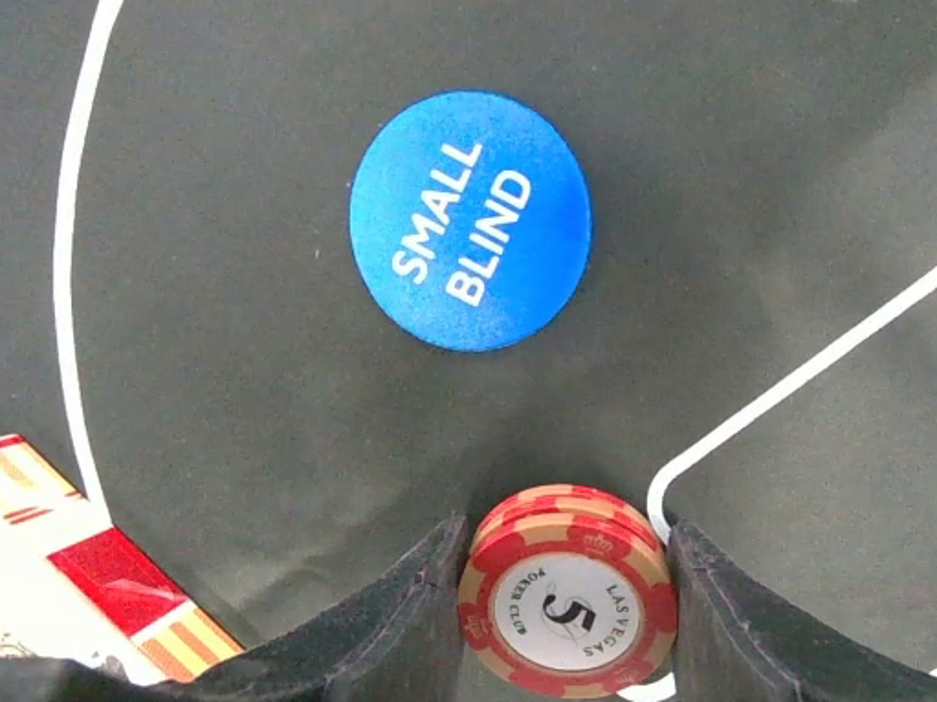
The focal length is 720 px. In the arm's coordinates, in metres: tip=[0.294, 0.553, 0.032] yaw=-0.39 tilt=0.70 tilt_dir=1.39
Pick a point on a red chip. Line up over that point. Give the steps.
Red chip: at (569, 591)
Where the gripper would land: (569, 537)
Gap right in the picture ~ 0.005 m
Gap up in the picture ~ -0.003 m
Picture right, in the arm's axes = (cos(yaw), sin(yaw)) = (cos(-0.39), sin(-0.39)) = (0.925, -0.380)
Picture up, in the arm's axes = (-sin(yaw), cos(yaw)) = (0.380, 0.925)
Move = gap right * picture right + gap up * picture up = 0.005 * (0.925, -0.380) + (-0.003) * (0.380, 0.925) = (0.003, -0.005) m
New position = tip + move = (0.294, 0.553) + (0.003, -0.005) = (0.297, 0.548) m
Distance to move = sqrt(0.003**2 + (-0.005)**2) = 0.006 m
Lined up already (within 0.02 m)? 0.006 < 0.02, so yes
